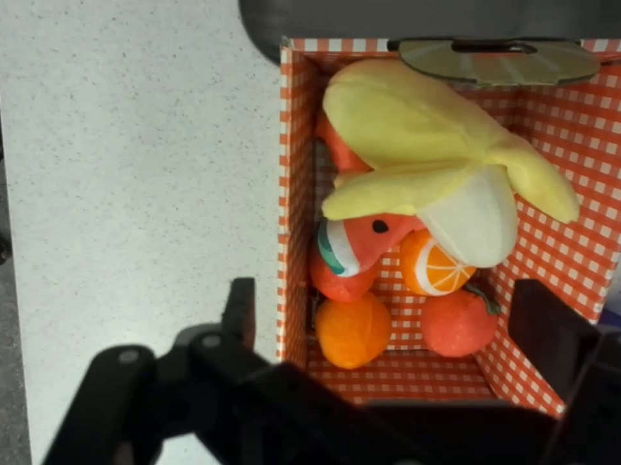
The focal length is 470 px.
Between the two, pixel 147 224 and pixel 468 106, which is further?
pixel 147 224

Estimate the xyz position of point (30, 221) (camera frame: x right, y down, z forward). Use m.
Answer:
(-0.206, -0.008, 0.341)

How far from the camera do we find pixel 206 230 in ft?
1.15

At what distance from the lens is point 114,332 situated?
0.39m

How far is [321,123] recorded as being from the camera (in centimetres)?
26.7

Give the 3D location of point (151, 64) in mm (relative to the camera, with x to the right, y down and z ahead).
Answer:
(-102, -108, 300)

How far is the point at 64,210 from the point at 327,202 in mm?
224

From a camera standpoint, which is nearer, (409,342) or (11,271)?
(409,342)

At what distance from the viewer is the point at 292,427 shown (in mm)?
83

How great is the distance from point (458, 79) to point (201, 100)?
0.19 meters

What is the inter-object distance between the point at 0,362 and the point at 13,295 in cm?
23.6

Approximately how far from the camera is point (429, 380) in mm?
362

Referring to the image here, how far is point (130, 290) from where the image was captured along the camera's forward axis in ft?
1.22

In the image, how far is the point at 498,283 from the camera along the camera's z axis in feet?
1.12

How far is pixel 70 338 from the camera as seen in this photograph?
38.7 cm

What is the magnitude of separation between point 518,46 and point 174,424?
193mm

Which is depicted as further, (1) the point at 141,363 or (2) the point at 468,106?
(2) the point at 468,106
